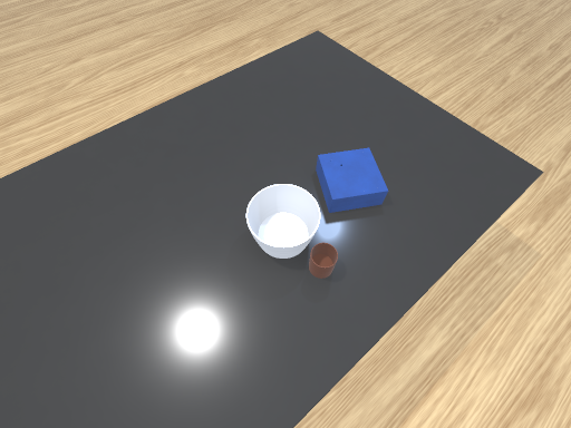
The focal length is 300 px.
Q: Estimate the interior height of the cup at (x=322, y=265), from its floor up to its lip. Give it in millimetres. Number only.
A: 55
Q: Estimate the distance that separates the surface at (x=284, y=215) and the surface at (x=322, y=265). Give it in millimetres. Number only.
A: 150
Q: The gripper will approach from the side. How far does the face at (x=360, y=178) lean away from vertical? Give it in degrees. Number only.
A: 90
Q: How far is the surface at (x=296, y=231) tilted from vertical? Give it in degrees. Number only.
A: 90
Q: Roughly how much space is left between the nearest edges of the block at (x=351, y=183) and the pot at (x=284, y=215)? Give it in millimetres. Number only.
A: 53
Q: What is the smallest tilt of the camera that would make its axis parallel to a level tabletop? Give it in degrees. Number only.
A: 59
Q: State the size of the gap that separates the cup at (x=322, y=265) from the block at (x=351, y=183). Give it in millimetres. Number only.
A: 112
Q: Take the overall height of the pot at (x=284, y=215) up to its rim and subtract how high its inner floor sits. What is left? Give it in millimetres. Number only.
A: 88
